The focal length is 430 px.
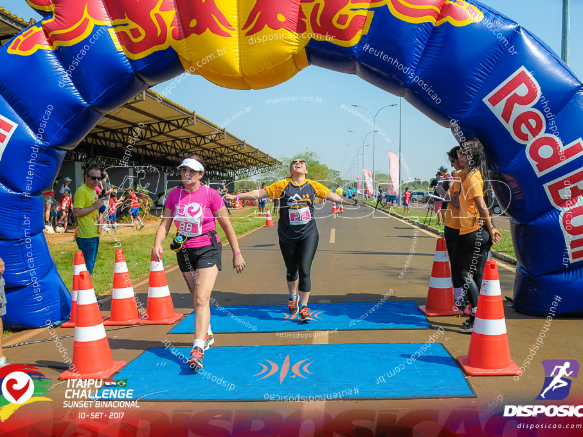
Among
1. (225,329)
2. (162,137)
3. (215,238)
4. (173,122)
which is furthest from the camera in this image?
(162,137)

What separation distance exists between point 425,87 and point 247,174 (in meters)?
45.5

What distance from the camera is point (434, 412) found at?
3.03m

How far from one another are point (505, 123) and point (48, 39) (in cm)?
567

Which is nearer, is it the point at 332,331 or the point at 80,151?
the point at 332,331

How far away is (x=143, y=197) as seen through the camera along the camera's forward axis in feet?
70.8

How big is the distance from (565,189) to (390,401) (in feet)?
11.3

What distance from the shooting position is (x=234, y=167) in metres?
46.8

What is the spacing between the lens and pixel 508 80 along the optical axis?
4911 mm

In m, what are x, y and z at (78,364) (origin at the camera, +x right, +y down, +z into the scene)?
(-1.93, 1.32, 3.96)

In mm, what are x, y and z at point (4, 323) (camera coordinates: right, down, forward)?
(-3496, 1280, 5348)

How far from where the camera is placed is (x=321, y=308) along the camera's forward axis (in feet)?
19.8

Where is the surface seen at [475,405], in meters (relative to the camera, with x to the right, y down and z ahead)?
(1.34, 1.36, 3.15)

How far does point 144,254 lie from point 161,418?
8.57 m

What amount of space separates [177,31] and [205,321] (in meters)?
3.57

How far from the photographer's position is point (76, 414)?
324 cm

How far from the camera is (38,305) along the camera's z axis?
540cm

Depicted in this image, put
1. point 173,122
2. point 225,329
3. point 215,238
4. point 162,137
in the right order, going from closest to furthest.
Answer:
point 215,238, point 225,329, point 173,122, point 162,137

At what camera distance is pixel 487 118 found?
5.01 m

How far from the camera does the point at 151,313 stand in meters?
5.63

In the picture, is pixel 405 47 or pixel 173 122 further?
pixel 173 122

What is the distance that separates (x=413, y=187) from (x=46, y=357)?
41.6 metres

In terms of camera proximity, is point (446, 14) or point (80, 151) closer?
point (446, 14)
